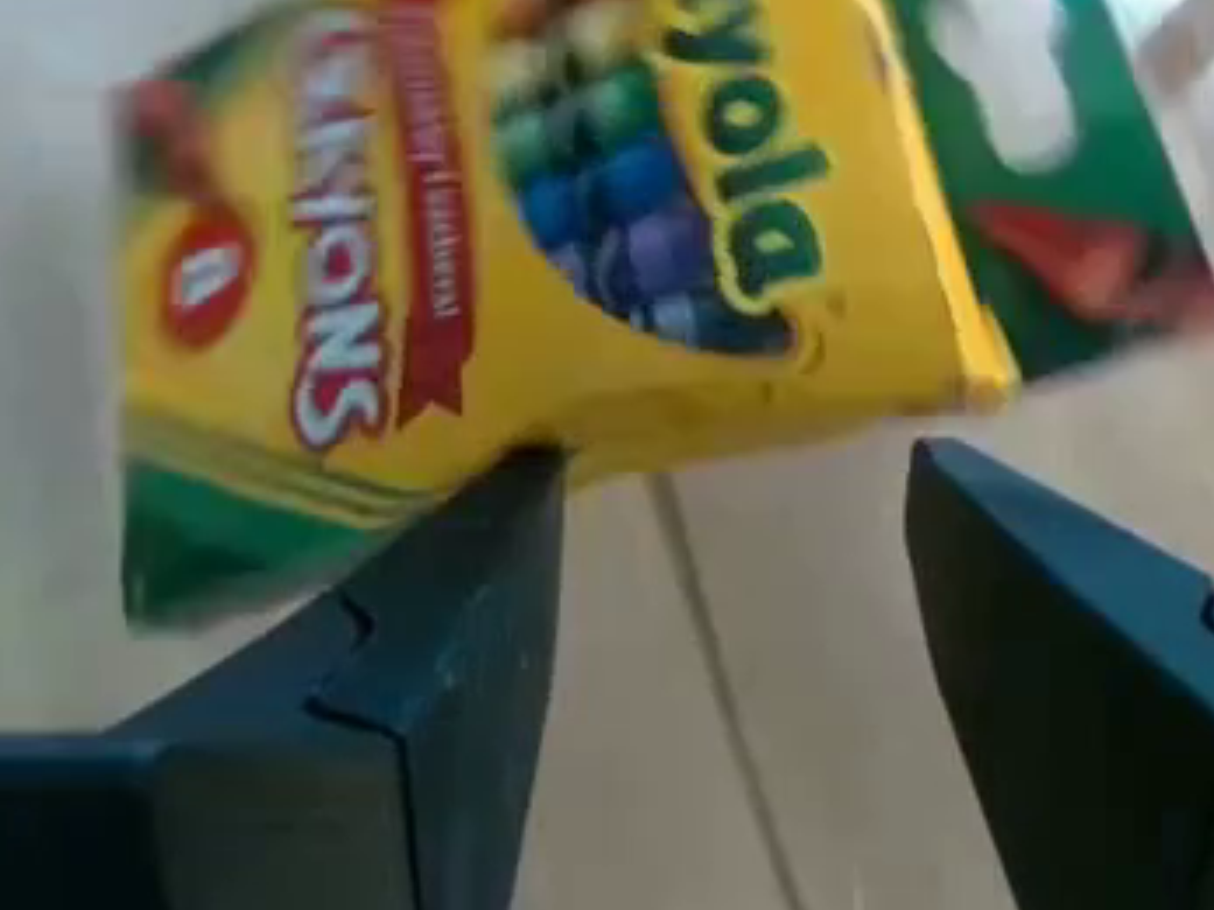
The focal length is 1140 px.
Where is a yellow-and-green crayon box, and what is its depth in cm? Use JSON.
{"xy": [561, 190], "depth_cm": 10.2}
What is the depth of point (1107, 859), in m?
0.073
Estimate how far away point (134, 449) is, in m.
0.118
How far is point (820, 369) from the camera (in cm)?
9.4
